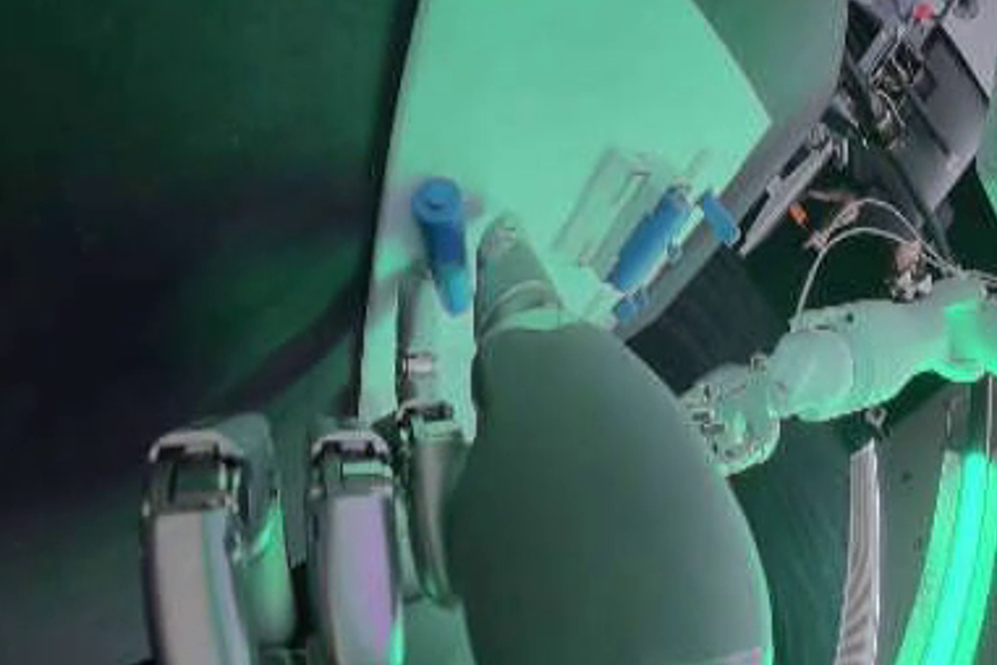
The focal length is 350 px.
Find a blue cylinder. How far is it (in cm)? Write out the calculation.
Position in the image: (645, 247)
Edge pixels: (618, 286), (684, 188)
Span in pixels = √((684 - 618)² + (286 - 188)²) = 118 px
Actual span ≈ 6.3 cm
Depth = focal length × actual span / span in pixels = 350 × 6.3 / 118 = 18.7 cm
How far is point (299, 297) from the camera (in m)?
0.105
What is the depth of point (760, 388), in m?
0.344
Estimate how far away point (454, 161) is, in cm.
10.1
